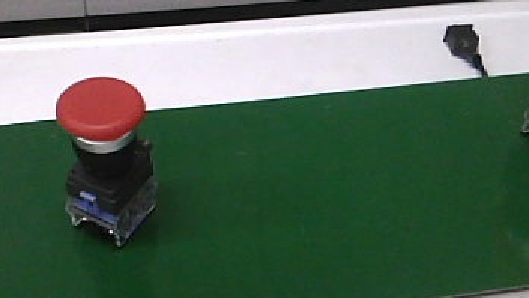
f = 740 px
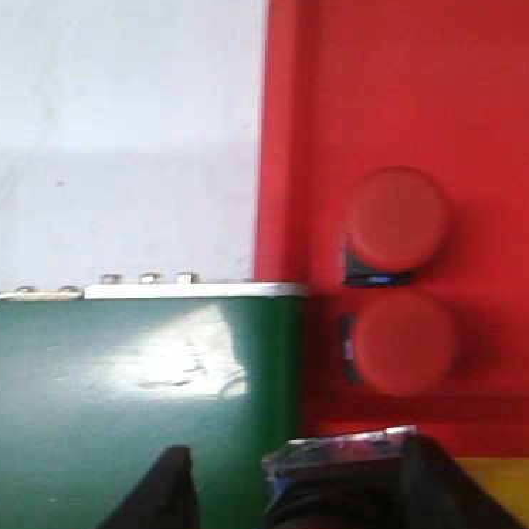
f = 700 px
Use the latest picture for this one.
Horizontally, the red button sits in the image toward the right.
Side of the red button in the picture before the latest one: left.
